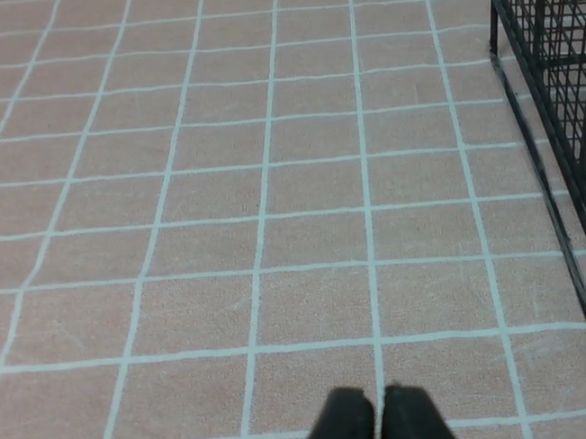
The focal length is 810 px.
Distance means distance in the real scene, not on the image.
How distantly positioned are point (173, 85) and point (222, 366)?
212mm

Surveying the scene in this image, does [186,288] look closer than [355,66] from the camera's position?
Yes

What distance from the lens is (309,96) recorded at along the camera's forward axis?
1.462 ft

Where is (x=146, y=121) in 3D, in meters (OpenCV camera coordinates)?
(-0.077, -0.052, 0.443)

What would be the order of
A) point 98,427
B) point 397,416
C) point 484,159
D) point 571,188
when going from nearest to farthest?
point 397,416
point 98,427
point 571,188
point 484,159

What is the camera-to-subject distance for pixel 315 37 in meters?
0.49

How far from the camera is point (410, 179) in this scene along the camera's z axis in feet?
1.24

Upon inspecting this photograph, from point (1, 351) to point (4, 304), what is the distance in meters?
0.03

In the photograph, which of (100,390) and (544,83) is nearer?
(100,390)

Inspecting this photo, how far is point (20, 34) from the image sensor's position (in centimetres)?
53.5

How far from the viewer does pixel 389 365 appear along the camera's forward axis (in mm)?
297

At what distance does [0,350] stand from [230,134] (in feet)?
0.52

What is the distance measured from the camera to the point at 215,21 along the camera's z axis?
20.55 inches

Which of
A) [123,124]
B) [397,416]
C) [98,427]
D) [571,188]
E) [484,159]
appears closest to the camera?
[397,416]

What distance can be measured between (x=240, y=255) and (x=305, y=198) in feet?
0.15

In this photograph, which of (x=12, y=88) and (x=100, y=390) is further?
(x=12, y=88)

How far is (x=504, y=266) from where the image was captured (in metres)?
0.33

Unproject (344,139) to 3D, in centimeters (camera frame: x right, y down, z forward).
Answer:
(2.6, -4.0, 41.0)

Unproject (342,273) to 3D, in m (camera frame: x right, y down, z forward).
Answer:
(0.021, 0.022, 0.337)

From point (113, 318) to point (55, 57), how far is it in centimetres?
23.3

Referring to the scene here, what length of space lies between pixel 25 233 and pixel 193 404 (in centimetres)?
13.6

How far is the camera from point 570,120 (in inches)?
14.00

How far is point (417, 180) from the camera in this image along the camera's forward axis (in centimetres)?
37.8
